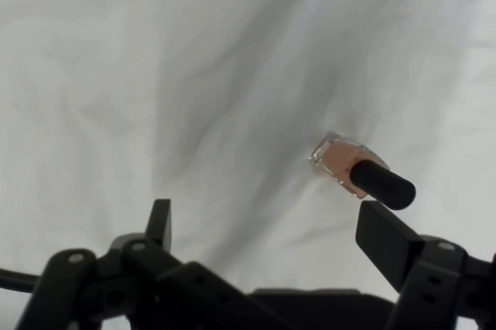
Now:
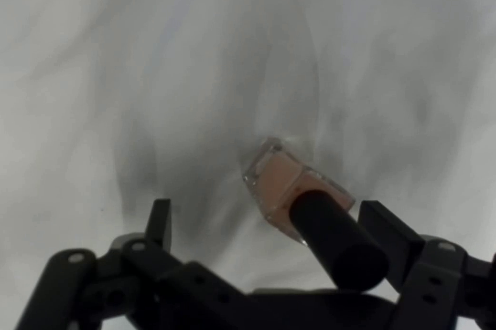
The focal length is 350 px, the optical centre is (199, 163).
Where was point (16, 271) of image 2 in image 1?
[146, 213]
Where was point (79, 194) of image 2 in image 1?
[199, 161]
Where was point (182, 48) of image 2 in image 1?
[282, 68]
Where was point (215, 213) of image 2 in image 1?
[287, 182]
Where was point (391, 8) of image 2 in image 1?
[416, 52]
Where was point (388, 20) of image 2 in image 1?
[414, 59]
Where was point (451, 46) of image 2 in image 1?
[453, 79]
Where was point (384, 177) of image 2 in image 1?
[403, 164]
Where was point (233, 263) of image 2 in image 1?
[295, 219]
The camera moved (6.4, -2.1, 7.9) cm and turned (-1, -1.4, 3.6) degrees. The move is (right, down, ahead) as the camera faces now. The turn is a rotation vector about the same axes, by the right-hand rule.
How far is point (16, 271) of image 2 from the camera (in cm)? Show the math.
Match in image 1: (146, 213)
Lens distortion: small
Without the rotation = (146, 213) rotated by (1, 1.4, -3.6) degrees = (158, 210)
Parallax in x = 158 - 16 = 142 px
Pixels from centre = 158 - 199 = -41 px
Depth = (focal length × move right - pixels from centre × move ahead) / parallax = (350 × 6.4 - (-41) × 7.9) / 142 = (2240 - (-323.9)) / 142 = 2563.9 / 142 = 18.1 cm
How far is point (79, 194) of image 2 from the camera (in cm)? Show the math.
Match in image 1: (199, 161)
Lens distortion: small
Without the rotation = (199, 161) rotated by (1, 1.4, -3.6) degrees = (207, 155)
Parallax in x = 207 - 79 = 128 px
Pixels from centre = 207 - 199 = 8 px
Depth = (focal length × move right - pixels from centre × move ahead) / parallax = (350 × 6.4 - 8 × 7.9) / 128 = (2240 - 63.2) / 128 = 2176.8 / 128 = 17.0 cm
